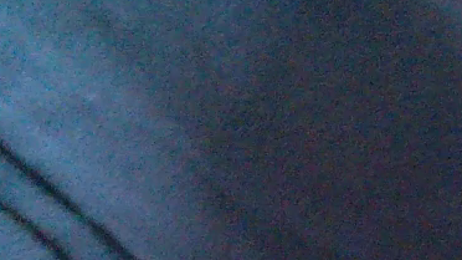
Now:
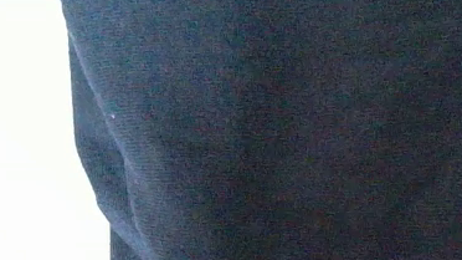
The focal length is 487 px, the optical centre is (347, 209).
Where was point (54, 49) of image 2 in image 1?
out of view
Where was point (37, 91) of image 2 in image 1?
out of view
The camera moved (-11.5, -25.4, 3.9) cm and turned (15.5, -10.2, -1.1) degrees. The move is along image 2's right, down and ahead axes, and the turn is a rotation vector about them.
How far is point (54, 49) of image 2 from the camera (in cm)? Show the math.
In image 1: out of view, so can't triangulate
Depth by eye ≈ 16.2 cm
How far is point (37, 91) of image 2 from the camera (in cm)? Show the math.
In image 1: out of view, so can't triangulate
Depth by eye ≈ 16.6 cm
